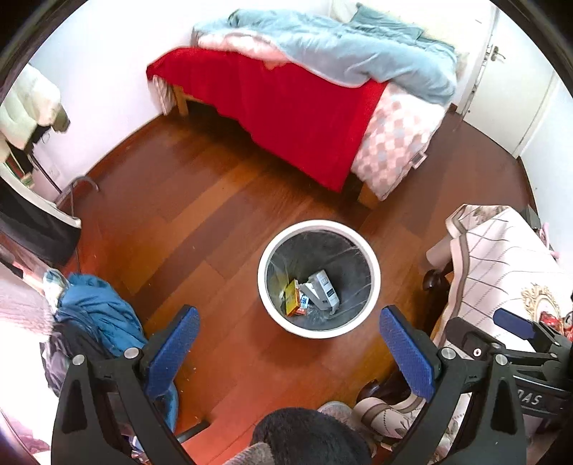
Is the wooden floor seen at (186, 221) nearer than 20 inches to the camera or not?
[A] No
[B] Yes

[A] No

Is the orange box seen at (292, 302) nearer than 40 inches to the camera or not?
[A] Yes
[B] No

[A] Yes

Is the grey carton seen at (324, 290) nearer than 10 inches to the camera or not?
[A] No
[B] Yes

[A] No

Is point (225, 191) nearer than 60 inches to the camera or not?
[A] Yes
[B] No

[A] Yes

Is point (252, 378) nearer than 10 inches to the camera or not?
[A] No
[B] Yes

[A] No

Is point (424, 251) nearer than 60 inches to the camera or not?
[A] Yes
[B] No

[A] Yes

